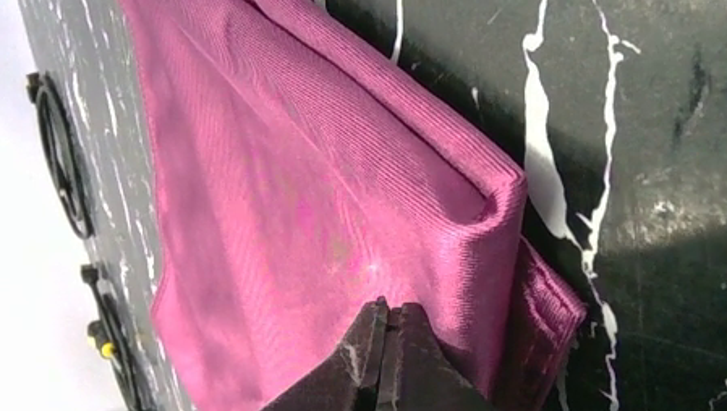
Prompt: In this picture, how far from the camera is the spot at (693,305) (centimetres)? Round it. Leave out the unit.
Response: 9

Prompt: Can you tell how far the spot at (721,232) is from the camera (centimetres)? Round it. Leave out the unit.
Response: 8

Prompt: Estimate depth: the spot at (433,402). Measure in centimetres. Round it. Leave out the unit.
Response: 9

